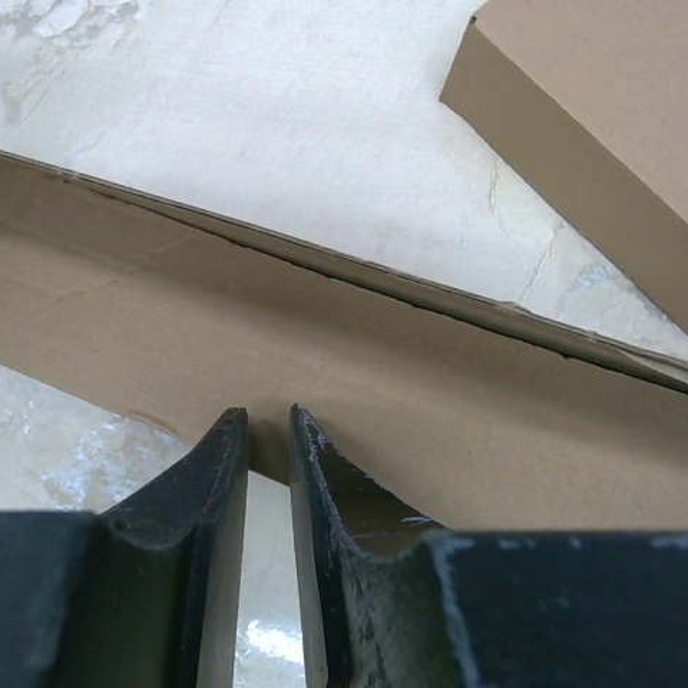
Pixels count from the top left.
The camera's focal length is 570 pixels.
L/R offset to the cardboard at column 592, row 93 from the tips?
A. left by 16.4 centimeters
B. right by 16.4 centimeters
B
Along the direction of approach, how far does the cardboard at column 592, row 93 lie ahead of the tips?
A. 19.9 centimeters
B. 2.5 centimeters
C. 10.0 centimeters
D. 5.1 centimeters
A
